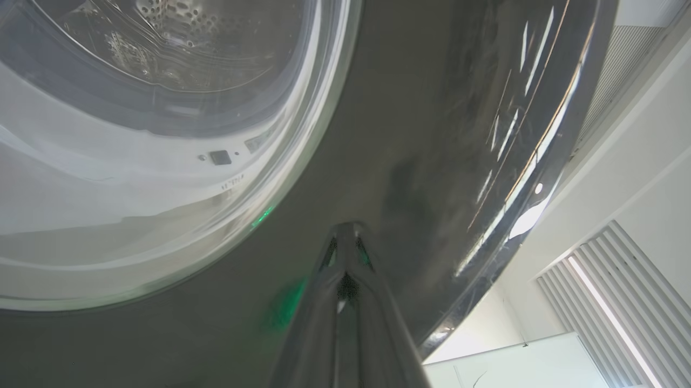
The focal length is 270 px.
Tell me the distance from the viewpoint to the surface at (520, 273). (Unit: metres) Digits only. 2.34
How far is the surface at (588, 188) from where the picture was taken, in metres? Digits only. 1.74
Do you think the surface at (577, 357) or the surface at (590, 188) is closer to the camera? surface at (577, 357)
